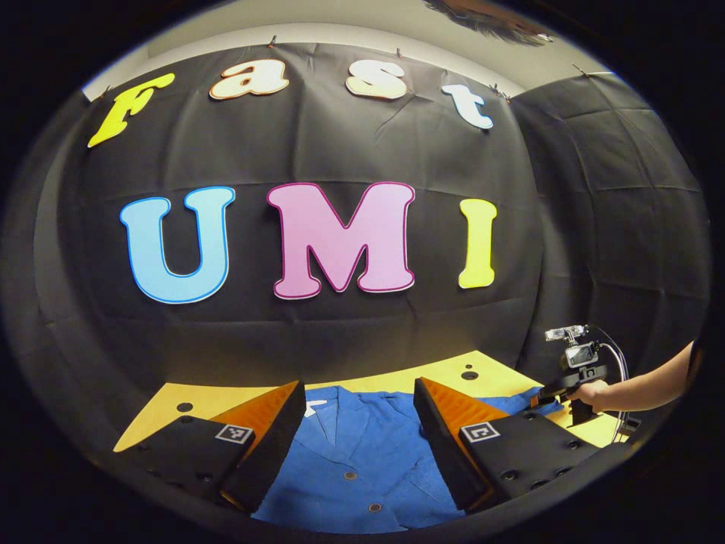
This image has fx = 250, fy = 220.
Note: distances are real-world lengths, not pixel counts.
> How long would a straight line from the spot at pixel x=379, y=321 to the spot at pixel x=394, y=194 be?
The spot at pixel x=379, y=321 and the spot at pixel x=394, y=194 sit about 36.3 centimeters from each other.
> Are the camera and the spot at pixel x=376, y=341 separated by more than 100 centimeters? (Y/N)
N
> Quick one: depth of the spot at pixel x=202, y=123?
The z-distance from the camera to the spot at pixel x=202, y=123 is 38.8 centimeters.
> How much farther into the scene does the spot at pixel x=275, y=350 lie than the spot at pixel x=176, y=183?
The additional distance from the camera to the spot at pixel x=275, y=350, beyond the spot at pixel x=176, y=183, is 16.3 centimeters.
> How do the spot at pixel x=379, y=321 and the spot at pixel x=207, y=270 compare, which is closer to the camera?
Of the spot at pixel x=379, y=321 and the spot at pixel x=207, y=270, the shallower in depth is the spot at pixel x=207, y=270.
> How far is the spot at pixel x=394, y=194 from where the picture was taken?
The range from the camera to the spot at pixel x=394, y=194 is 54.6 centimeters.
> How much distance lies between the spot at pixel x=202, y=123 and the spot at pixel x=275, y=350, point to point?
The Euclidean distance from the spot at pixel x=202, y=123 to the spot at pixel x=275, y=350 measures 70.3 centimeters.
